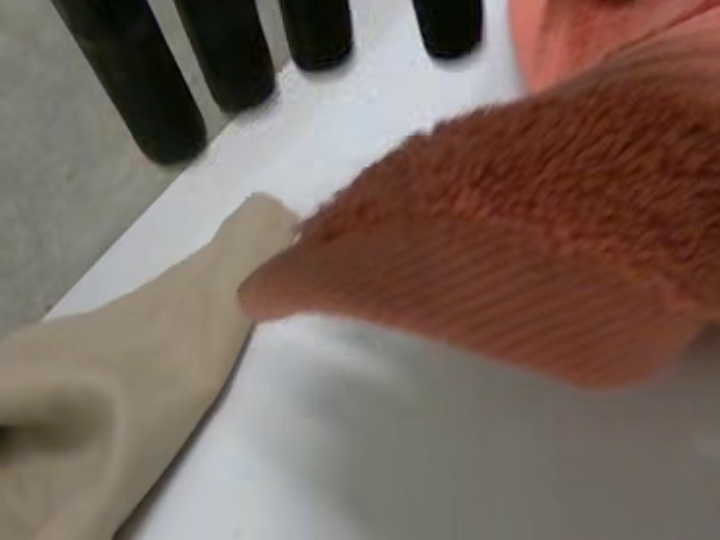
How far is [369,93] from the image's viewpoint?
36.4cm

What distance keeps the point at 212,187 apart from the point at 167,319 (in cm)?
20.0

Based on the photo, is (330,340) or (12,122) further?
(12,122)

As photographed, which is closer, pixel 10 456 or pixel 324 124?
pixel 10 456

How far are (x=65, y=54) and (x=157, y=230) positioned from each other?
14.6 centimetres

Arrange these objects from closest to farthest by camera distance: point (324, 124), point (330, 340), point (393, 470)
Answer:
point (393, 470)
point (330, 340)
point (324, 124)

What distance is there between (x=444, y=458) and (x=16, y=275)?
439mm

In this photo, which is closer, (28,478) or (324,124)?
(28,478)

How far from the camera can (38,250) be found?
1.717 ft

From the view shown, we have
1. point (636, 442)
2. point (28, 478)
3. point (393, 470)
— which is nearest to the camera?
point (636, 442)

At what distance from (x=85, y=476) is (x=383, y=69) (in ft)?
0.77

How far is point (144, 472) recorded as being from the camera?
21.1 cm

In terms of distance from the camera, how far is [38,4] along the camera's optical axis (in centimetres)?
51.0

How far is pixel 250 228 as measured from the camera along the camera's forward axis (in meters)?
0.28

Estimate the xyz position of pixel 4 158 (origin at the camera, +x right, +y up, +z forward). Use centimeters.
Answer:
(-22.2, 7.1, 51.0)

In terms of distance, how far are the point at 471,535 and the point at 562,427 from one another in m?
0.03

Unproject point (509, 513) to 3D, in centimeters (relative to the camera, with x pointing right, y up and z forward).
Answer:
(2.5, -4.1, 12.9)

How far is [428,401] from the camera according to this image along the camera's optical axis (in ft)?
0.54

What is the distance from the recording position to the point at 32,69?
0.51 meters

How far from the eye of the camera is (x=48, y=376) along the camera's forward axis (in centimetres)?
24.4

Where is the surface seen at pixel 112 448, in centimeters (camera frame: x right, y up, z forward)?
(-6.6, -4.8, 21.5)

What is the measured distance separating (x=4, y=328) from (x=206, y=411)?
0.34 m

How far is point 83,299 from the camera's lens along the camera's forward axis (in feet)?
1.57
